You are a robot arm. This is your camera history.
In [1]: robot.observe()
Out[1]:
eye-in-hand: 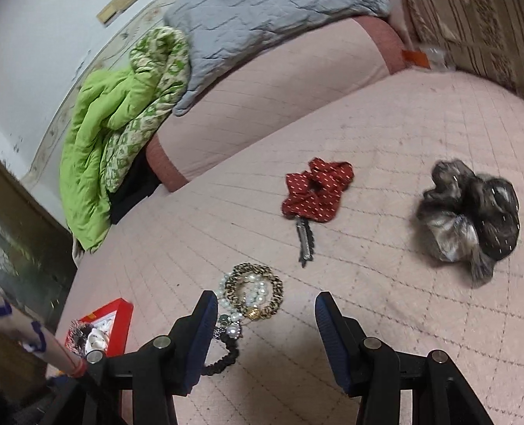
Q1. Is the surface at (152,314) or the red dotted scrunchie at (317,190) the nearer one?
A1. The red dotted scrunchie at (317,190)

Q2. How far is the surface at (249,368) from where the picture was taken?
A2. 17.9 centimeters

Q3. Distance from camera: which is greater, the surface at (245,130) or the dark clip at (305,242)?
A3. The surface at (245,130)

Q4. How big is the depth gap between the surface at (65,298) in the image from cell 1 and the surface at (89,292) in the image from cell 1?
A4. 35.2 centimeters

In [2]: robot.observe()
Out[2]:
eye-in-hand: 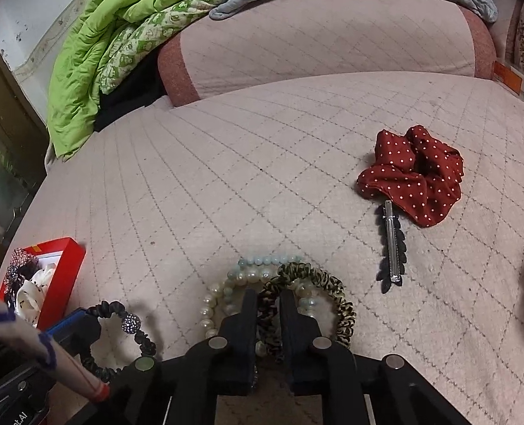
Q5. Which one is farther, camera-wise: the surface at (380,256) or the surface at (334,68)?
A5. The surface at (334,68)

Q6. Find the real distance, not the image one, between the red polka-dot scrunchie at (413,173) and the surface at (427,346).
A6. 11.5 centimeters

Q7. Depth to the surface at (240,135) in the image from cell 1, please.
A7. 57.7 centimeters

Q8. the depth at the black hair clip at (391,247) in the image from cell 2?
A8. 13.5 centimeters

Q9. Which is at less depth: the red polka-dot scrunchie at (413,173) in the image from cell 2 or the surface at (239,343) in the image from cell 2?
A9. The surface at (239,343) in the image from cell 2

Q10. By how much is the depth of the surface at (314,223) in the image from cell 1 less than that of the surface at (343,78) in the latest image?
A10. 8.1 centimeters

